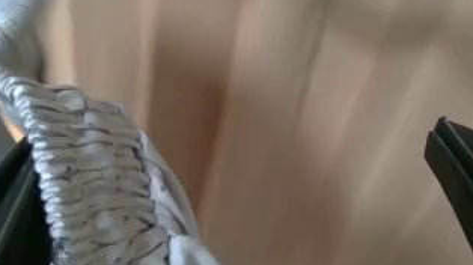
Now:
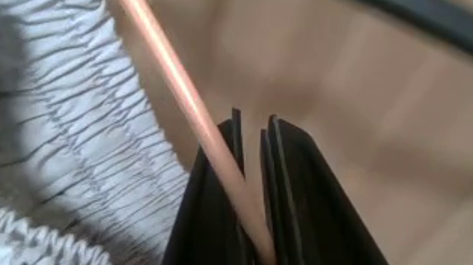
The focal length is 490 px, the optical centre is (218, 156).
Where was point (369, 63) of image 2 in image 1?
out of view
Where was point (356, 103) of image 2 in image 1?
out of view
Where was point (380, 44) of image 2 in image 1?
out of view
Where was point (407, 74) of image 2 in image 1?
out of view
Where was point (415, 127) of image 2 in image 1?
out of view
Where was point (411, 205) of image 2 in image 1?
out of view
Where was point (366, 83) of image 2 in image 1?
out of view
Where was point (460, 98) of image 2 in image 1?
out of view
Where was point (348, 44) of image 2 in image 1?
out of view
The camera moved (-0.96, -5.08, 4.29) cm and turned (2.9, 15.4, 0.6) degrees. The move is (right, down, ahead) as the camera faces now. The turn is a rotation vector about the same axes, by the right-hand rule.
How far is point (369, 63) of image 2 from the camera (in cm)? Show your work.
Same point in image 1: out of view, so can't triangulate
Depth ≈ 44.8 cm
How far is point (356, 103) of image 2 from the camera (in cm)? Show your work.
Same point in image 1: out of view, so can't triangulate
Depth ≈ 47.6 cm
